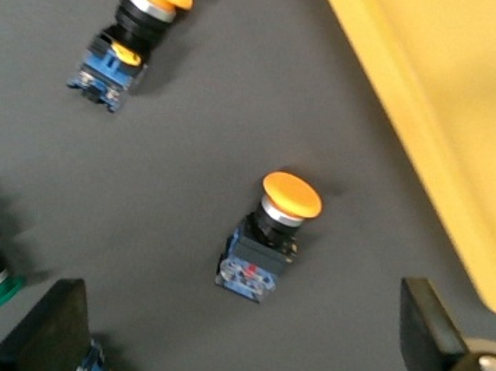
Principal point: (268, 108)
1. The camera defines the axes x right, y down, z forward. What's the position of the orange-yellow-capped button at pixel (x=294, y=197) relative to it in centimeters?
1.6, 5.3, 32.1
